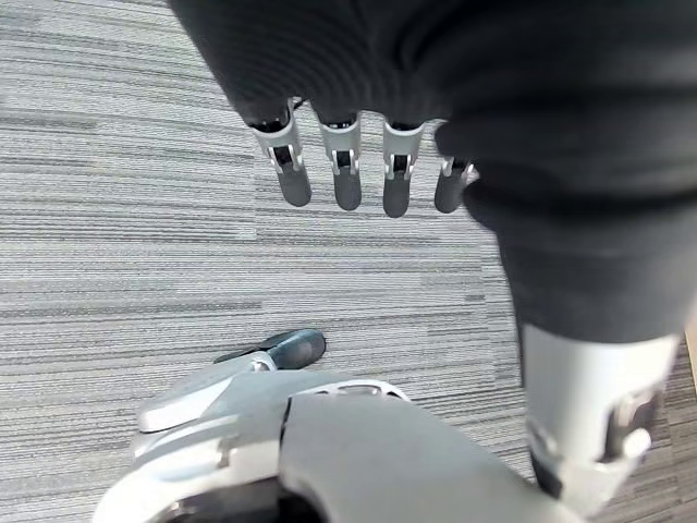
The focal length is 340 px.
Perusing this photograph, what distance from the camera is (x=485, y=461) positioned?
8.0cm

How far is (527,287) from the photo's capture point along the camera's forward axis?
2.53 inches

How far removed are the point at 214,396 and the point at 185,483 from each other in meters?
0.232

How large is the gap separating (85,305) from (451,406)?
0.589 metres

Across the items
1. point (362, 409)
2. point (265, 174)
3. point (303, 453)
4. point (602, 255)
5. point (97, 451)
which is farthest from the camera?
point (265, 174)

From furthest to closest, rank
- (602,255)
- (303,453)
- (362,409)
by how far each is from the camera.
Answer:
(362,409) > (303,453) > (602,255)

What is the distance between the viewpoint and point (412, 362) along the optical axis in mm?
590

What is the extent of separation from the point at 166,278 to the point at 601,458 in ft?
1.850

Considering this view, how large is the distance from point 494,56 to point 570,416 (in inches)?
2.53

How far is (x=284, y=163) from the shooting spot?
0.481ft

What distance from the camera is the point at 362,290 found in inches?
23.16

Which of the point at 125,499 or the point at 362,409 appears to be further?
the point at 362,409

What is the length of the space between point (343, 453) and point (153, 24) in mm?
768

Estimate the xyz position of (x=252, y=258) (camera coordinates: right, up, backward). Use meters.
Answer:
(-0.169, 0.038, -0.553)

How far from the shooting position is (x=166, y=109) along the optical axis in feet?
1.832

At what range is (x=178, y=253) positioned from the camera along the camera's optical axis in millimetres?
528

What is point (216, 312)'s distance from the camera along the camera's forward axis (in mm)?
527

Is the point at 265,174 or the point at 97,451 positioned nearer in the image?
the point at 97,451

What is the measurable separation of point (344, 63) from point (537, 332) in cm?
6.6

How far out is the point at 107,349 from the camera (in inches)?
19.09

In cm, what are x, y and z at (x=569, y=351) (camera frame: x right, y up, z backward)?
(3.8, -1.2, -6.2)

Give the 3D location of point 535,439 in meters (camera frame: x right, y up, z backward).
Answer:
(0.038, -0.034, -0.074)
